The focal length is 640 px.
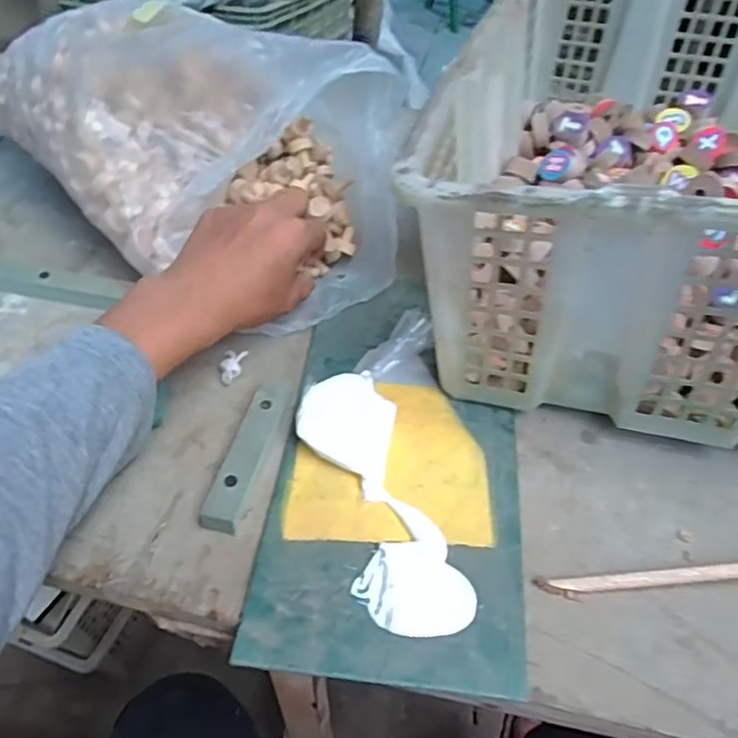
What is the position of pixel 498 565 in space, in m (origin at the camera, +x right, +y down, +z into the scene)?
(0.071, 0.108, 0.350)

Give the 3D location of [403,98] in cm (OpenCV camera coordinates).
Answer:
(2.3, -18.5, 44.6)

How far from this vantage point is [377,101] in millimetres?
452

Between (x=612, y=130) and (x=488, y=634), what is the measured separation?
474mm

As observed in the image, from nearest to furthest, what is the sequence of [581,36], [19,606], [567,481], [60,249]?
1. [19,606]
2. [567,481]
3. [60,249]
4. [581,36]

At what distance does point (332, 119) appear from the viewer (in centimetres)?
48.5

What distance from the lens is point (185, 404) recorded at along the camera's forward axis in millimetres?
433

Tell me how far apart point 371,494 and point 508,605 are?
0.320 feet

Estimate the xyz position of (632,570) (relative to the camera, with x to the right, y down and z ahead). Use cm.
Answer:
(14.4, 11.0, 34.8)

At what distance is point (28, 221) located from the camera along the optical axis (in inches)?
22.51

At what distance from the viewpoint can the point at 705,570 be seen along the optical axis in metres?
0.342

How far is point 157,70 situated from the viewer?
1.616 ft

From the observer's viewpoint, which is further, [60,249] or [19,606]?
[60,249]

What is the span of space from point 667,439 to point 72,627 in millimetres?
777

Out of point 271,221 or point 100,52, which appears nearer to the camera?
point 271,221

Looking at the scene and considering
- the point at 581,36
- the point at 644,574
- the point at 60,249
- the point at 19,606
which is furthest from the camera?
the point at 581,36

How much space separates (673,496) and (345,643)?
21.5cm

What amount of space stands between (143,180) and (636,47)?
0.485 metres

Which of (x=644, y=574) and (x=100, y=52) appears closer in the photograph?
(x=644, y=574)

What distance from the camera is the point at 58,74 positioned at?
48.6cm

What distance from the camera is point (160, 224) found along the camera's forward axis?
46.2cm

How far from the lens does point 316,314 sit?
0.482m

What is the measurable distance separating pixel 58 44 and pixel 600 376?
466mm
